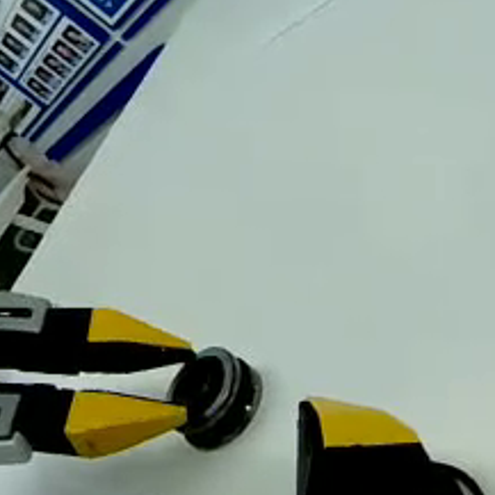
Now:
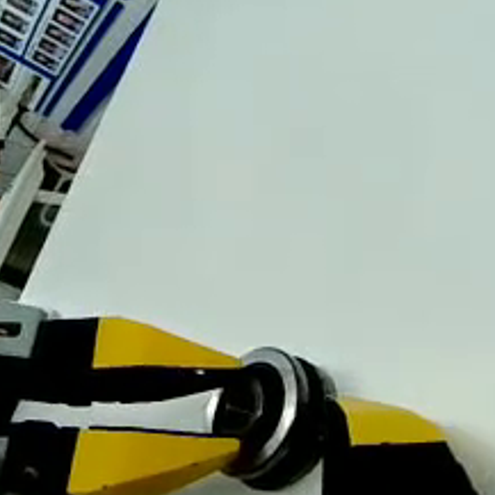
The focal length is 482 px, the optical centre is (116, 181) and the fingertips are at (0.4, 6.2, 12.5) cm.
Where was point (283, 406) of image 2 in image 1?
[222, 386]
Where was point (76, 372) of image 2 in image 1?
[76, 344]
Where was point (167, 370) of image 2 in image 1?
[141, 346]
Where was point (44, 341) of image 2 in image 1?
[50, 322]
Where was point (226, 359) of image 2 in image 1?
[185, 344]
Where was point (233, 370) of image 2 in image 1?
[189, 353]
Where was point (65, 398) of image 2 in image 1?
[61, 368]
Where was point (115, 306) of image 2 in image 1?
[103, 301]
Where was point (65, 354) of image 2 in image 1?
[65, 334]
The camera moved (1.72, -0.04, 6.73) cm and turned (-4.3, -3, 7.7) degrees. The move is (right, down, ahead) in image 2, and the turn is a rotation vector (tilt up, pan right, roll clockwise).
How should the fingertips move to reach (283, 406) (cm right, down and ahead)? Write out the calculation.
In image 1: (222, 386)
Lens distortion: too large to triangulate
Depth ≈ 11.7 cm
Right of the camera ≈ 4.6 cm
Down from the camera ≈ 6.2 cm
From the fingertips = (right, down, depth) − fingertips = (4.6, 6.2, 11.7) − (0.4, 6.2, 12.5) = (4.2, 0.0, -0.8) cm
If I closed now, would that point be between the fingertips? maybe
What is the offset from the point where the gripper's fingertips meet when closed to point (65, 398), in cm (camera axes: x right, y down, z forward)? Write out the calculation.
In image 1: (61, 368)
Lens distortion: large, but it mostly cancels out here
Corrected for the turn = (61, 368) rotated by (4.3, 3, -7.7) degrees = (110, 331)
Shift in y = 331 − 398 = -67 px
Pixels from centre = 331 − 181 = 150 px
Depth = (focal length × move down − pixels from centre × move ahead) / shift = (482 × (-0.04) − 150 × 6.73) / (-67) = (-19.28 − 1009.5) / (-67) = -1028.78 / (-67) = 15.4 cm
Right of the camera ≈ -1.8 cm
Down from the camera ≈ 7.5 cm
From the fingertips = (right, down, depth) − fingertips = (-1.8, 7.5, 15.4) − (0.4, 6.2, 12.5) = (-2.2, 1.3, 2.9) cm
If I closed now, would that point be between the fingertips? no
